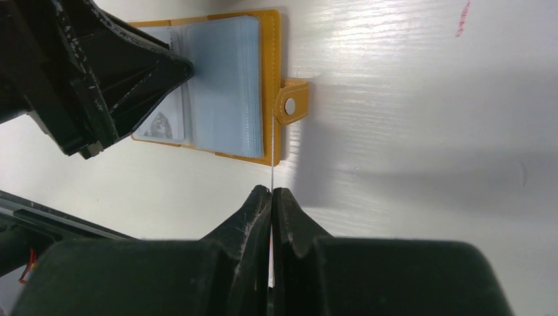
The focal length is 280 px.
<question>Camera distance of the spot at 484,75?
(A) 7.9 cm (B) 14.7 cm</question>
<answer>B</answer>
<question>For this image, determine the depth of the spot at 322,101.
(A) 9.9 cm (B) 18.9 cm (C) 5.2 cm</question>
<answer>B</answer>
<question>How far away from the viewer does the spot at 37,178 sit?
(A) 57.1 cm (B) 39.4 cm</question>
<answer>B</answer>
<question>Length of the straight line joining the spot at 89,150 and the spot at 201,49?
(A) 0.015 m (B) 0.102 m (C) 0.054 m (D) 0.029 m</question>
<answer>B</answer>
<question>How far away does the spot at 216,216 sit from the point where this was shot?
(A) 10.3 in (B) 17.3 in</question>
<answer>A</answer>
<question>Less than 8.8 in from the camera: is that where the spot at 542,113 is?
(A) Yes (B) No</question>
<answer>A</answer>
